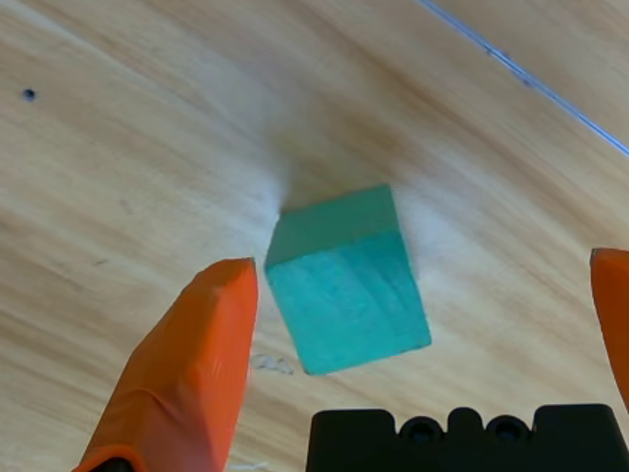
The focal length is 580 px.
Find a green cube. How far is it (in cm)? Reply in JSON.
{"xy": [350, 280], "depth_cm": 16.5}
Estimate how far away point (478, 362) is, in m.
0.229
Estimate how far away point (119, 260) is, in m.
0.201
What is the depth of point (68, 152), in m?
0.185
